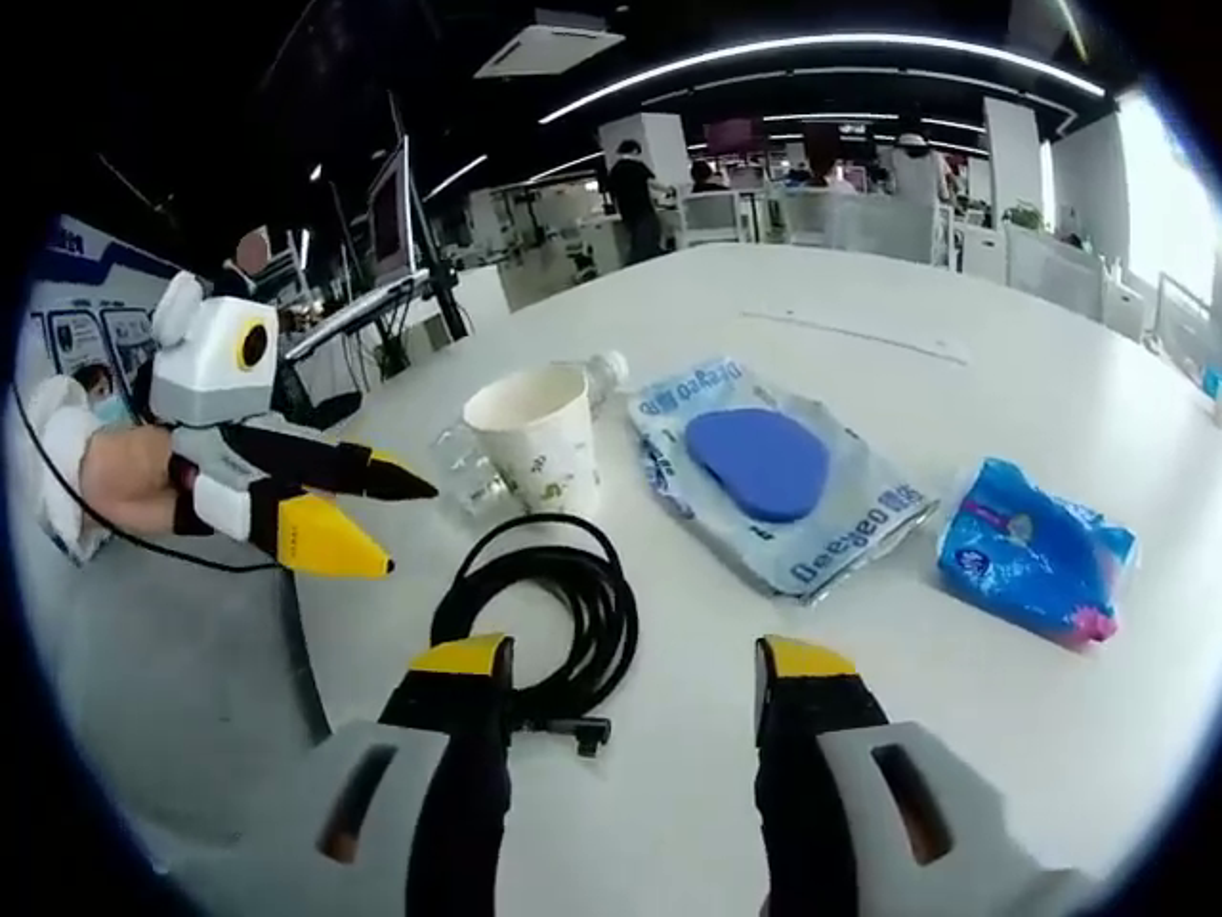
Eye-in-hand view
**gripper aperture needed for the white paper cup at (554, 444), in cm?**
Around 5.5 cm

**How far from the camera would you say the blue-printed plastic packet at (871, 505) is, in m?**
Around 0.178 m

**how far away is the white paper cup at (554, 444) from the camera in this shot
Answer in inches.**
Around 7.6 in

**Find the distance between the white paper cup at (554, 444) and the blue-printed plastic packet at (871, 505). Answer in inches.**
Around 6.4 in

